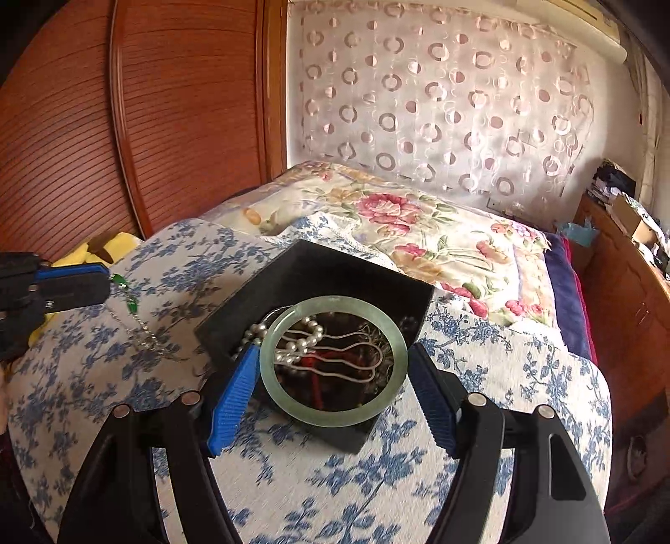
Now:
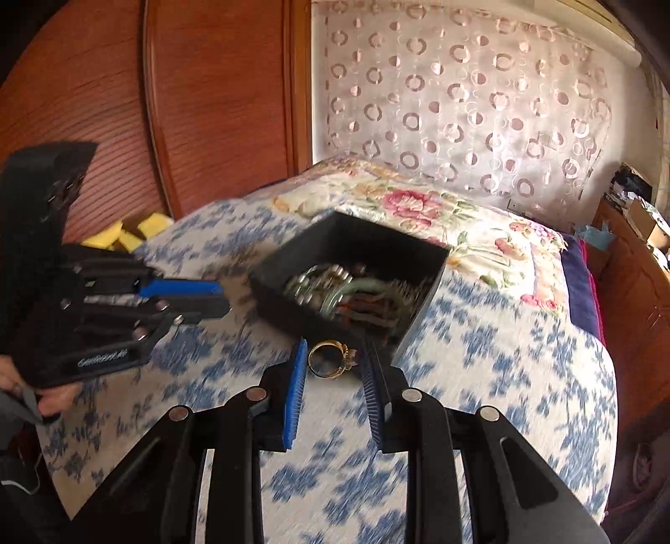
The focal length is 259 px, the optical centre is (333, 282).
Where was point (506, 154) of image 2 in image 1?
[485, 152]
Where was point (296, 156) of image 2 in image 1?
[269, 162]
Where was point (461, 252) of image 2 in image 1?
[442, 259]
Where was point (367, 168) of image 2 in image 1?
[342, 172]
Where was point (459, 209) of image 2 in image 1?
[438, 212]
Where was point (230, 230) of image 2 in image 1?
[188, 259]
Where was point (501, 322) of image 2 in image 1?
[491, 359]
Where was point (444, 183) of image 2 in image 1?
[422, 184]
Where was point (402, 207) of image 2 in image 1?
[379, 212]
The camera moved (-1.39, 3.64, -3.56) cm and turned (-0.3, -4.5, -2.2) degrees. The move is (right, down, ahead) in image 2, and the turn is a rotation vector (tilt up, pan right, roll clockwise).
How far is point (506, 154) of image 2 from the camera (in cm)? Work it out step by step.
In image 1: (485, 152)
Lens distortion: too large to triangulate
Depth by eye ≈ 137.2 cm
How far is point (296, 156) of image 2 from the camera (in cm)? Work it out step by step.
In image 1: (269, 162)
Lens distortion: too large to triangulate
Depth by eye ≈ 129.4 cm
